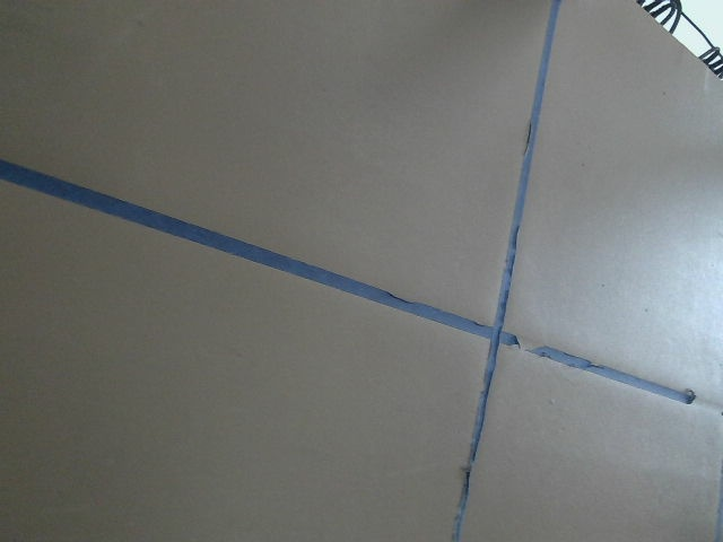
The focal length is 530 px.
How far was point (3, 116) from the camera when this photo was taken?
10.68 inches

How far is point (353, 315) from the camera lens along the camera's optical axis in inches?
14.52

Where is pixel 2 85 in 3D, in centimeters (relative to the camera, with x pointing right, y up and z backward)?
(-18.7, 9.8, -27.1)

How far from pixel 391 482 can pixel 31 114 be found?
0.32 meters

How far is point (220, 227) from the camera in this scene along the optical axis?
32.5 cm

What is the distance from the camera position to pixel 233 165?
0.33 meters

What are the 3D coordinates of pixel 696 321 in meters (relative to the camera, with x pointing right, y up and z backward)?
(0.378, -0.054, -0.592)

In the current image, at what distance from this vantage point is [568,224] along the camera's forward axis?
0.49 metres

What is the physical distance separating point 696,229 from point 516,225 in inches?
11.47

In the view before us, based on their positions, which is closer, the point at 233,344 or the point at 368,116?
the point at 233,344

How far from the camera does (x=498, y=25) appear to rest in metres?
0.46

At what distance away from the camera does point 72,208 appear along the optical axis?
28.5cm

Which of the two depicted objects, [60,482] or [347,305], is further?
[347,305]

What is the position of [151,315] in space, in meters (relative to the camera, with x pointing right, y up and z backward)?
(-0.120, -0.024, -0.301)

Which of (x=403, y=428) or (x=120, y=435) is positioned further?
(x=403, y=428)

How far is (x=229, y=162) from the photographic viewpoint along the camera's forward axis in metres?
0.33

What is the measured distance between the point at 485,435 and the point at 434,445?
0.171 feet

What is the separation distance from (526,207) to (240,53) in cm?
27.0

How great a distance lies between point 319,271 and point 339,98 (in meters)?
0.12

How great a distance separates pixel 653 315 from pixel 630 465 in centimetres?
15.5

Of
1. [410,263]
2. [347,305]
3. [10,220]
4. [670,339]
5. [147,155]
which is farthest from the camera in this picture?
[670,339]

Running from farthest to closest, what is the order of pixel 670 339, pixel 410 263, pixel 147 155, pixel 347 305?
pixel 670 339 → pixel 410 263 → pixel 347 305 → pixel 147 155

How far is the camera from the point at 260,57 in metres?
0.34
